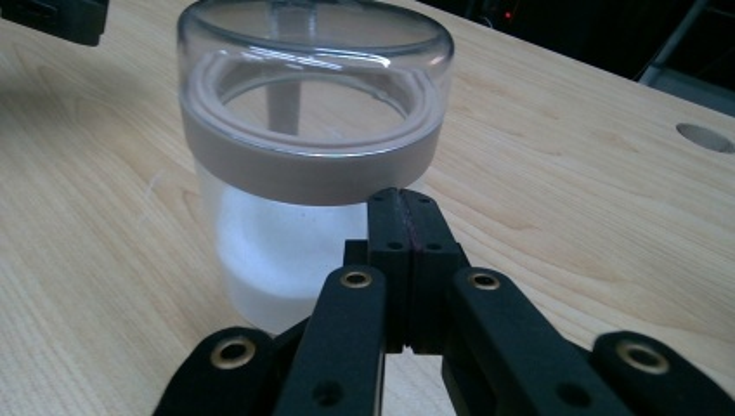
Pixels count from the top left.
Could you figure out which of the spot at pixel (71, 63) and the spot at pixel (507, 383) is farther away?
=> The spot at pixel (71, 63).
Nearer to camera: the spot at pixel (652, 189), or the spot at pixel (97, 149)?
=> The spot at pixel (97, 149).
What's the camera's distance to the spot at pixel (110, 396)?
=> 0.127 metres.
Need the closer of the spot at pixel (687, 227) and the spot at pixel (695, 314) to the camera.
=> The spot at pixel (695, 314).
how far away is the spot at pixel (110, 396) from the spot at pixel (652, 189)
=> 0.331 metres.
